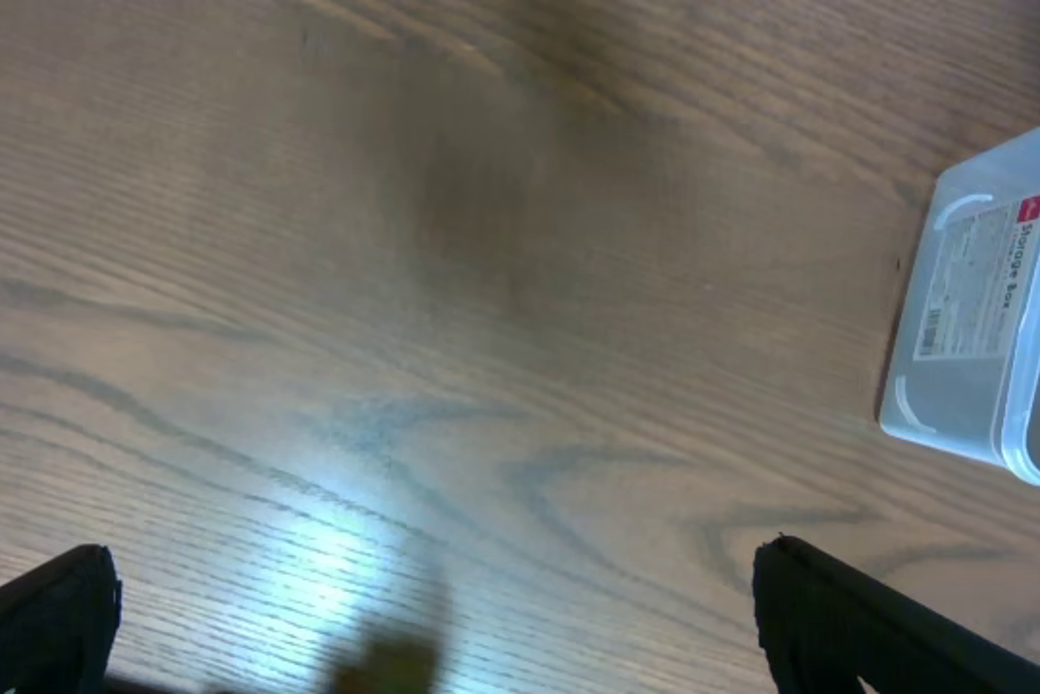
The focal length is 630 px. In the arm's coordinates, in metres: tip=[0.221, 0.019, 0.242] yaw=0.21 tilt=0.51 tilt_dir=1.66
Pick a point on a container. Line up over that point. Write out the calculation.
Container: at (977, 382)
Where the gripper would land: (423, 429)
Error right in the picture ≈ 0.254 m
Error up in the picture ≈ 0.029 m
Picture right, in the arm's axes = (cos(yaw), sin(yaw)) = (cos(0.21), sin(0.21)) = (0.978, 0.208)
Picture up, in the arm's axes = (-sin(yaw), cos(yaw)) = (-0.208, 0.978)
Move = error right × picture right + error up × picture up = 0.254 × (0.978, 0.208) + 0.029 × (-0.208, 0.978) = (0.242, 0.081) m
Target = tip + move = (0.221, 0.019) + (0.242, 0.081) = (0.463, 0.100) m
Distance to move = √(0.242² + 0.081²) = 0.255 m
Already lined up (within 0.02 m)? 0.255 ≥ 0.02, so no
